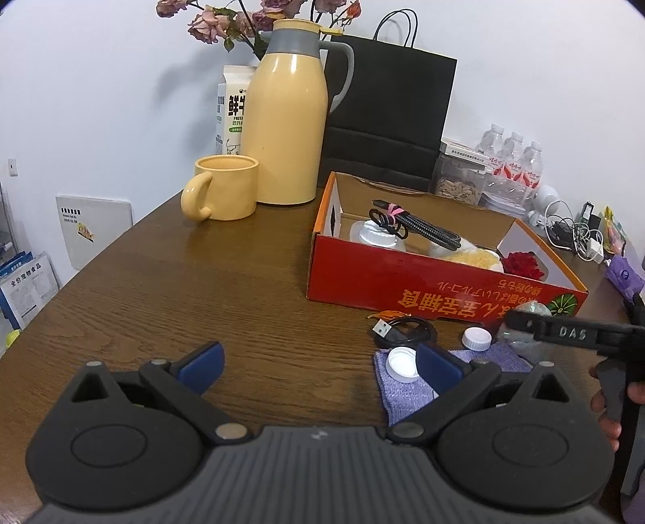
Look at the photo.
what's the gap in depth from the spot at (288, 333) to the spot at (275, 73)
About 13 cm

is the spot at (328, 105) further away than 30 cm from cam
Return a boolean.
True

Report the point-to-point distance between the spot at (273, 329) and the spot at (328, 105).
About 38 cm

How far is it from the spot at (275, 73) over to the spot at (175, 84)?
About 42 cm

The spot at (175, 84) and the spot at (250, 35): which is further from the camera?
The spot at (175, 84)

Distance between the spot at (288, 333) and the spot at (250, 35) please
About 54 cm

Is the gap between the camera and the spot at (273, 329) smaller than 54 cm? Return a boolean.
True

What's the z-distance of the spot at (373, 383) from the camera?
About 22 cm

